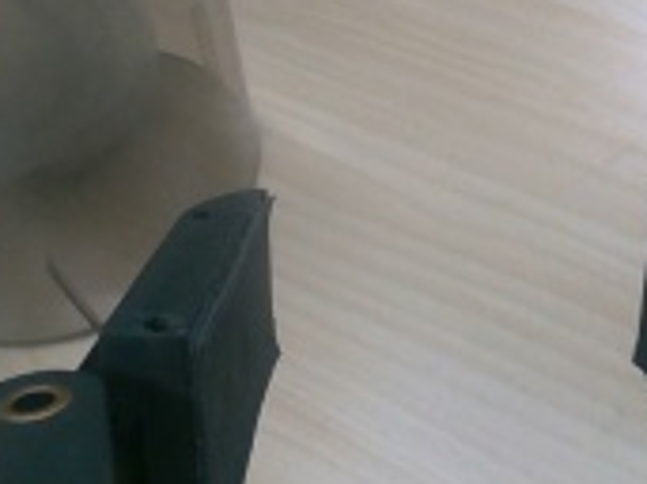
Operator: Distance from camera to the point at x=236, y=1 minus distance to the point at x=459, y=315: what is it?
Robot: That's about 4.1 inches.
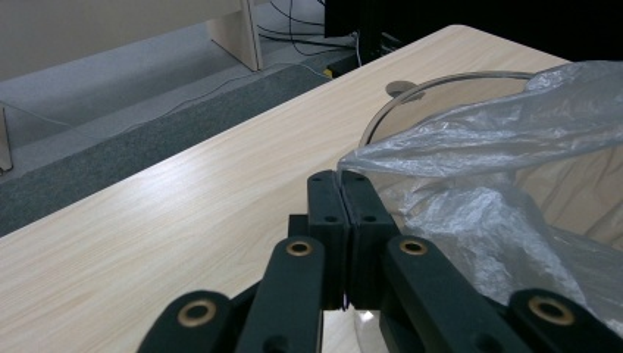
Operator: Distance from camera to the point at x=445, y=74 minus distance to the point at x=492, y=124: what is it?
Robot: That's about 12.4 inches.
